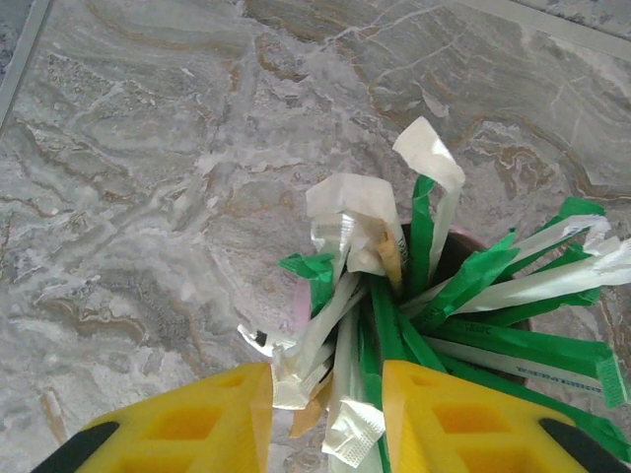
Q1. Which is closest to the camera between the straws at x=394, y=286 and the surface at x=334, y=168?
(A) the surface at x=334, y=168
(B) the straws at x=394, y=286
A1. (B) the straws at x=394, y=286

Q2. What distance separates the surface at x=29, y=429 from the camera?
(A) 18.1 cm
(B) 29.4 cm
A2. (B) 29.4 cm

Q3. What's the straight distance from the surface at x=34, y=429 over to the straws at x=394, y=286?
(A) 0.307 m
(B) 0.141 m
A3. (A) 0.307 m

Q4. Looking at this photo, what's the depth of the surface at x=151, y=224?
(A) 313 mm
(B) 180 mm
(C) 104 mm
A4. (A) 313 mm

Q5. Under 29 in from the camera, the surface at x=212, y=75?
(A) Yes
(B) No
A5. (A) Yes

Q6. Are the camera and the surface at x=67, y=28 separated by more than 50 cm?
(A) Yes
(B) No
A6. (B) No

